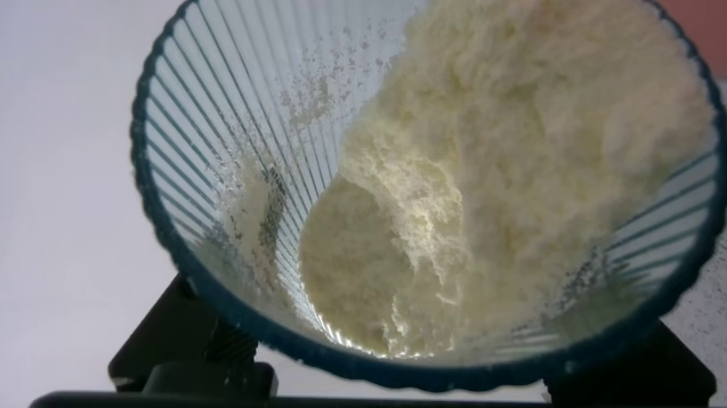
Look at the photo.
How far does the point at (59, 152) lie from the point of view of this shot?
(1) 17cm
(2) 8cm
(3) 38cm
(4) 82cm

3

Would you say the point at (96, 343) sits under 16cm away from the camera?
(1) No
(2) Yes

1

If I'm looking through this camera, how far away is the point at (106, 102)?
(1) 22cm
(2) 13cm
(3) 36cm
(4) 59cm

3

